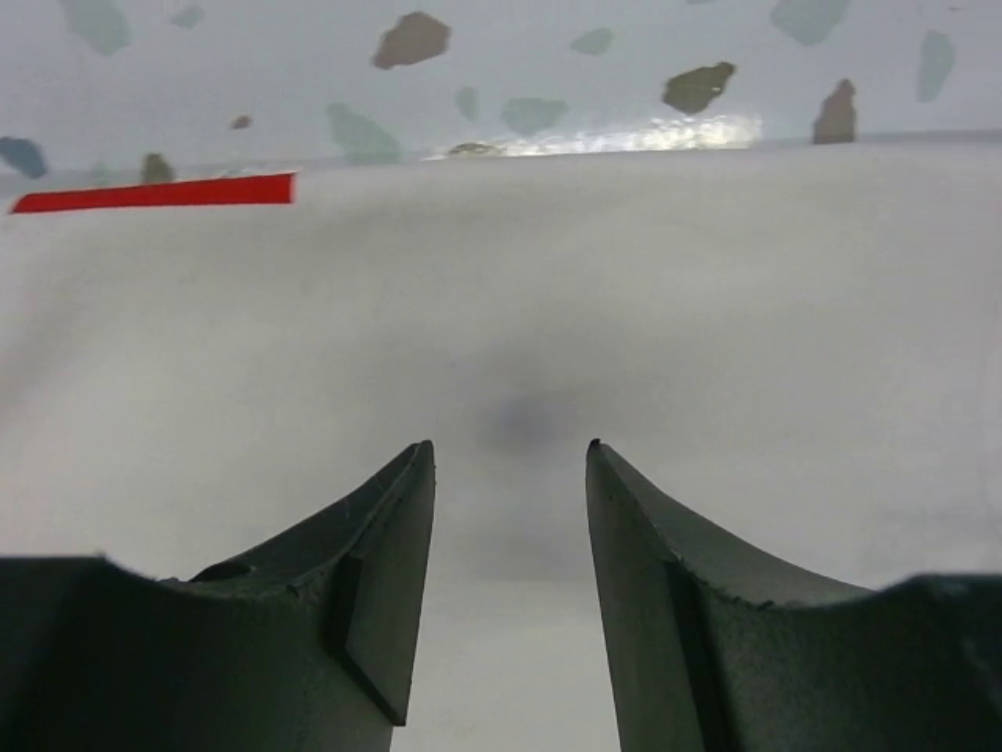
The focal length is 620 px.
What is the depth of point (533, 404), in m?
0.19
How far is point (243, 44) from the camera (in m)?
0.16
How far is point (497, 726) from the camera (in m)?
0.22
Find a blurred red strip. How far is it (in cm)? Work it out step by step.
Pixel: (158, 191)
Edge pixels: (17, 201), (291, 188)
Size in the image = √((291 - 17)² + (201 - 188)²) = 274 px
Physical size ≈ 7.6 cm
Distance = focal length × physical size / size in the image = 620 × 7.6 / 274 = 17.2 cm
